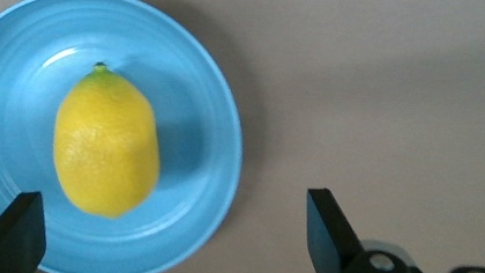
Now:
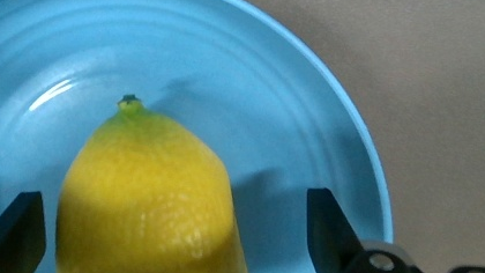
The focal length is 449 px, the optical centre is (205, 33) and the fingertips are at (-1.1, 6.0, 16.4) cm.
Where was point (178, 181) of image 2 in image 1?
[118, 109]
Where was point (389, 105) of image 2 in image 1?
[257, 84]
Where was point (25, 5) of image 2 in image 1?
[44, 6]
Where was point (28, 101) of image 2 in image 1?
[43, 60]
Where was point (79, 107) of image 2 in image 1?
[72, 66]
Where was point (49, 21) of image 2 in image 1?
[57, 15]
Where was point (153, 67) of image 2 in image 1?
[118, 46]
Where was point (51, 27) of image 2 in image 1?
[58, 18]
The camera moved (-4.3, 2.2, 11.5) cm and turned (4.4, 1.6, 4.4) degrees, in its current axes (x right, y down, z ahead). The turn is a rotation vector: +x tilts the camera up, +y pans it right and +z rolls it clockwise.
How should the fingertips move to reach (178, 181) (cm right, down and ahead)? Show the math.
Same point in image 1: (118, 109)
Lens distortion: small
Corrected for the turn = (118, 109) rotated by (-4.4, -1.6, -4.4) degrees = (111, 153)
Parallax in x = 111 - 178 = -67 px
Pixels from centre = 111 - 205 = -94 px
Depth = (focal length * move right - pixels from centre * move ahead) / parallax = (449 * (-4.3) - (-94) * 11.5) / (-67) = (-1930.7 - (-1081)) / (-67) = -849.7 / (-67) = 12.7 cm
Right of the camera = (x - centre x) * depth / focal length = (178 - 205) * 12.7 / 449 = -0.8 cm
Down from the camera = (y - centre y) * depth / focal length = (181 - 33) * 12.7 / 449 = 4.2 cm
Offset = (right, down, depth) - fingertips = (-0.8, 4.2, 12.7) - (-1.1, 6.0, 16.4) = (0.3, -1.8, -3.7) cm
Between the fingers? no
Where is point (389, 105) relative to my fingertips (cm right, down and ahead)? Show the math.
Same point in image 1: (257, 84)
Lens distortion: small
Corrected for the turn = (257, 84) rotated by (-4.4, -1.6, -4.4) degrees = (250, 115)
Parallax in x = 250 - 389 = -139 px
Pixels from centre = 250 - 205 = 45 px
Depth = (focal length * move right - pixels from centre * move ahead) / parallax = (449 * (-4.3) - 45 * 11.5) / (-139) = (-1930.7 - 517.5) / (-139) = -2448.2 / (-139) = 17.6 cm
Right of the camera = (x - centre x) * depth / focal length = (389 - 205) * 17.6 / 449 = 7.2 cm
Down from the camera = (y - centre y) * depth / focal length = (105 - 33) * 17.6 / 449 = 2.8 cm
Offset = (right, down, depth) - fingertips = (7.2, 2.8, 17.6) - (-1.1, 6.0, 16.4) = (8.3, -3.2, 1.2) cm
Between the fingers? no
